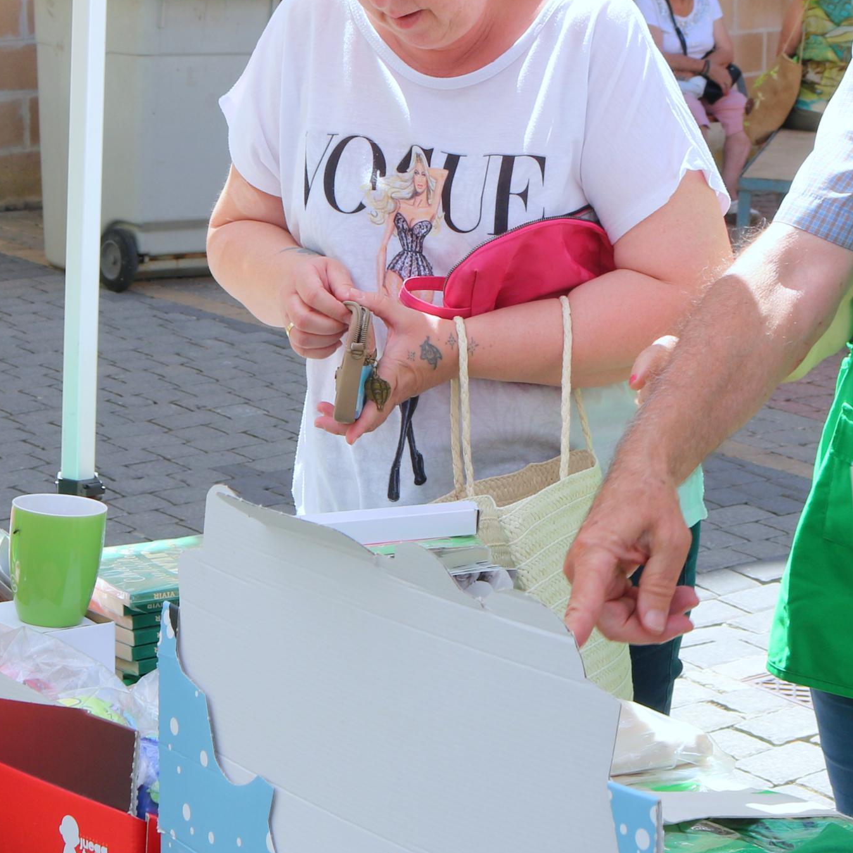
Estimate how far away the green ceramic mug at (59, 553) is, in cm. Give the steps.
Edge pixels: (59, 493), (59, 628)
True span ≈ 13.4 cm
Span in pixels = 628 - 493 = 135 px
Focal length ≈ 2070 px
Depth = focal length × true span / span in pixels = 2070 × 13.4 / 135 = 205.5 cm
